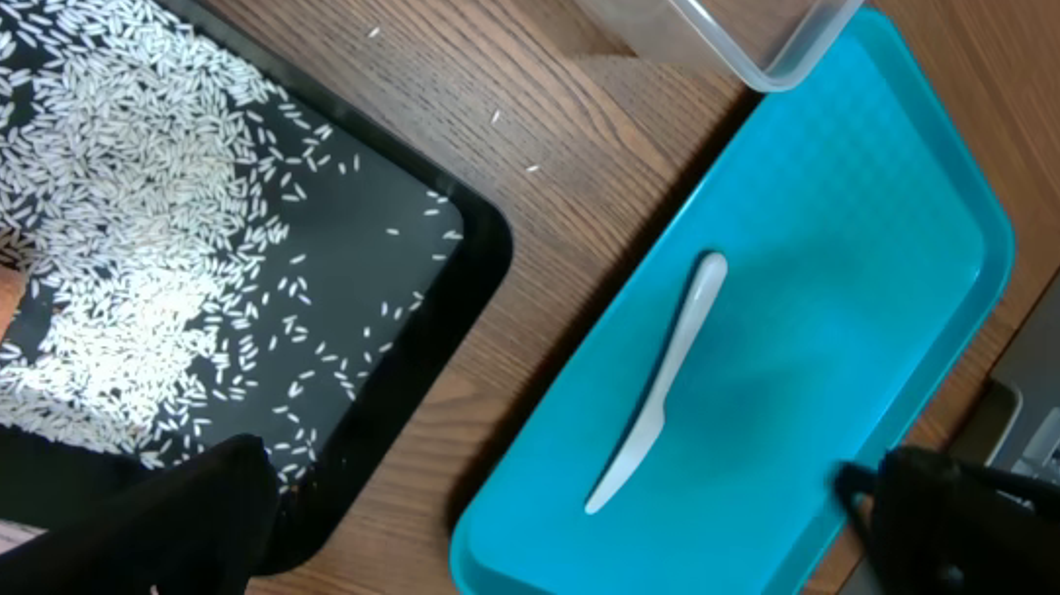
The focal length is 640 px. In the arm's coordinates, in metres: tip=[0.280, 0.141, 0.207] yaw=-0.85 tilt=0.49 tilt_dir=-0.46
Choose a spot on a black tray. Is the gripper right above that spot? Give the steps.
Black tray: at (32, 480)
Where the gripper would land: (357, 201)
Gap right in the image ≈ -0.127 m
Gap up in the image ≈ -0.091 m
Image right, in the arm's axes = (cos(yaw), sin(yaw)) = (cos(-0.85), sin(-0.85)) = (0.660, -0.751)
Image up, in the arm's axes = (-sin(yaw), cos(yaw)) = (0.751, 0.660)
Move = gap right × image right + gap up × image up = -0.127 × (0.660, -0.751) + (-0.091) × (0.751, 0.660) = (-0.152, 0.035) m
New position = tip + move = (0.280, 0.141) + (-0.152, 0.035) = (0.128, 0.176) m
Distance to move = √((-0.152)² + 0.035²) = 0.156 m
Lined up (within 0.02 m)? 0.156 ≥ 0.02, so no
